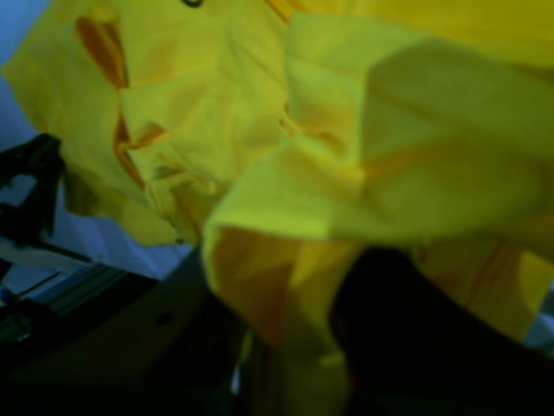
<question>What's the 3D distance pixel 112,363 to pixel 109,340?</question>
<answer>about 0.006 m</answer>
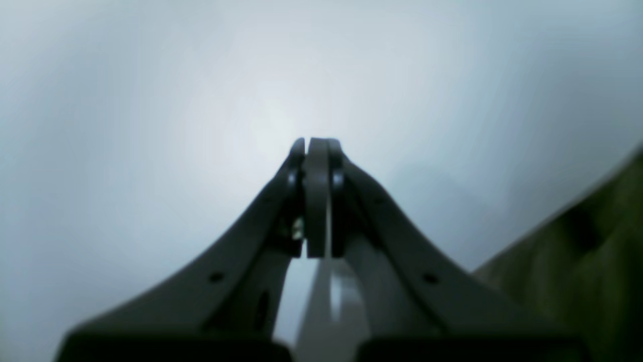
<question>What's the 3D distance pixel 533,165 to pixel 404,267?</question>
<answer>about 0.206 m</answer>
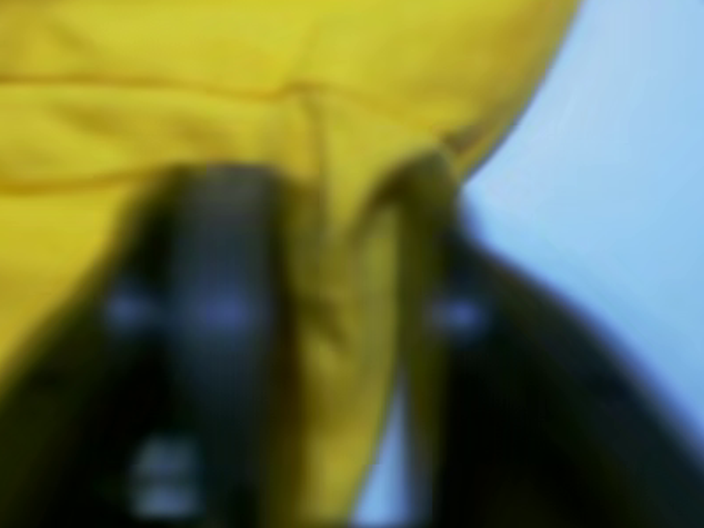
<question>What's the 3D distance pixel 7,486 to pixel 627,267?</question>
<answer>about 0.075 m</answer>
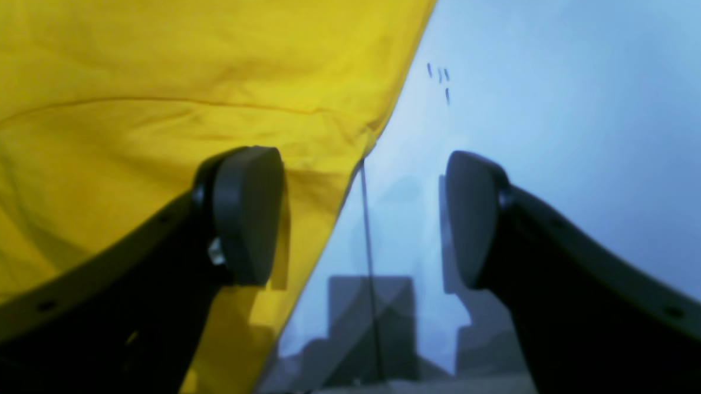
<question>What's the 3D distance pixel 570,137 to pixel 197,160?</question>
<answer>about 0.150 m</answer>
